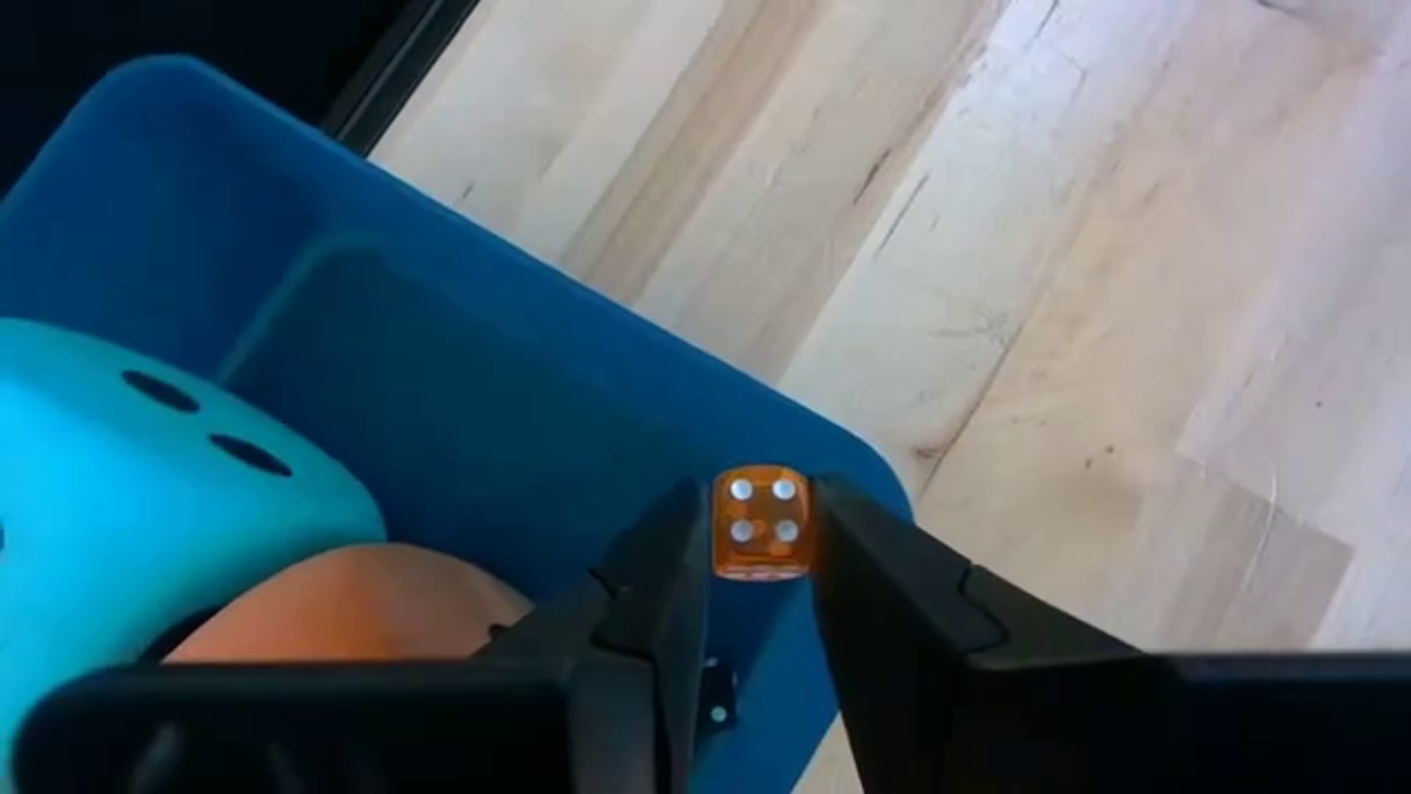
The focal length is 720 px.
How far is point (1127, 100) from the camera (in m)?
0.19
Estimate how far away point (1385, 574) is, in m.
0.16
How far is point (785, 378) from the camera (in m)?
0.19
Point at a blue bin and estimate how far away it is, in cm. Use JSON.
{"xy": [442, 376], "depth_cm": 19.7}
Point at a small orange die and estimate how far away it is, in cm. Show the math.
Position in the image: (761, 523)
Endpoints: (763, 466), (763, 581)
Size in the image = 581 - 466 = 115 px
Actual size ≈ 1.6 cm
Depth = focal length · actual size / size in the image = 720 · 1.6 / 115 = 10.0 cm
